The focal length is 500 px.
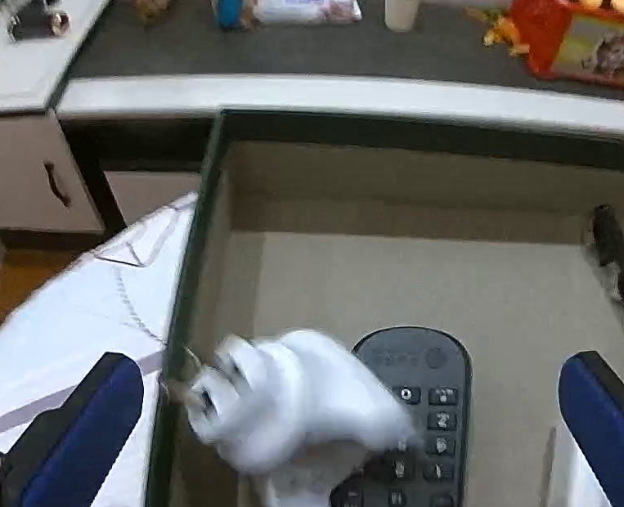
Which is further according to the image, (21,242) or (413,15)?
(21,242)

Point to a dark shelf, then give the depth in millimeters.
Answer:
(359, 50), 815 millimeters

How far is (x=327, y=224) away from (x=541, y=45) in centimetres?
76.2

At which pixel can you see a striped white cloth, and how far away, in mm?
(73, 328), 200 mm

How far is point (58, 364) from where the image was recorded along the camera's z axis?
19.0 centimetres

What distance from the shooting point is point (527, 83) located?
79.0 cm

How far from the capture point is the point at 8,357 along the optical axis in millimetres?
191

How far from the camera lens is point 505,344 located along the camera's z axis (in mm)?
198

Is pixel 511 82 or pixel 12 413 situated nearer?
pixel 12 413

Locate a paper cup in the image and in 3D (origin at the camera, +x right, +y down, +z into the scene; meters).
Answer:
(404,2), at (0.161, -0.444, 0.808)

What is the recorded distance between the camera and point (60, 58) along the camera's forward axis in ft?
2.43

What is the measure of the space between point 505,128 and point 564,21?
703 millimetres

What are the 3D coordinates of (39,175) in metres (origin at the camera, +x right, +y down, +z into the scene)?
(-0.506, -0.134, 0.829)

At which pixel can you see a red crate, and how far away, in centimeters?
(600, 42), 72.9 centimeters

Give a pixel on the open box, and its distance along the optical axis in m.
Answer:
(522, 279), 0.215 m

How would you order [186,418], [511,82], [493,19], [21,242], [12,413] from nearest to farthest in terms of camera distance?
[186,418], [12,413], [511,82], [493,19], [21,242]

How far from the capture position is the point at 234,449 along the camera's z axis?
126mm

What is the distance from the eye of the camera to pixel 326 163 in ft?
0.69

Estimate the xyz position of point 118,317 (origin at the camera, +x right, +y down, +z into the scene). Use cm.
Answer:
(-8.3, 2.8, 20.4)

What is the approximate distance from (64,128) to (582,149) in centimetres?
79.1

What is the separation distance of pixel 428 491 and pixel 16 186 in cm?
95.7

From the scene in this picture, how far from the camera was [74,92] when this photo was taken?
0.75 metres

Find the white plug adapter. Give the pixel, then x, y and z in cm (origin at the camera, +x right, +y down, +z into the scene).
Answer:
[302,426], at (-0.3, 4.6, 12.8)
